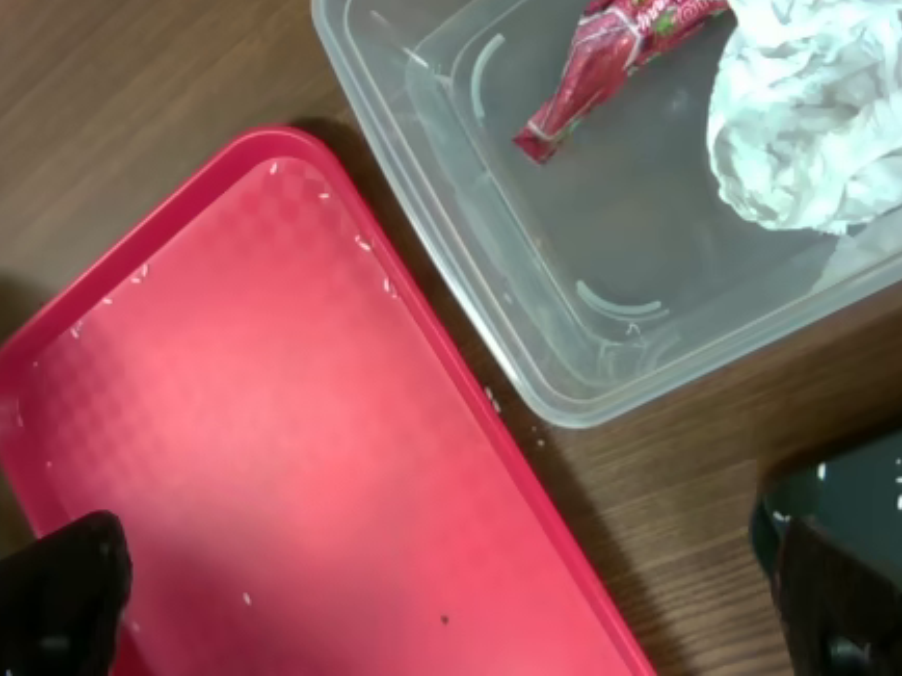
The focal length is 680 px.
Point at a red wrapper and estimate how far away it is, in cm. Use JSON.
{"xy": [626, 21], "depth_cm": 28.2}
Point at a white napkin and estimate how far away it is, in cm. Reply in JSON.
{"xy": [873, 53], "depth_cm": 25.3}
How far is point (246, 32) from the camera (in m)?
0.365
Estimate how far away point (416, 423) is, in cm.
34.5
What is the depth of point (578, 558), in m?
0.322
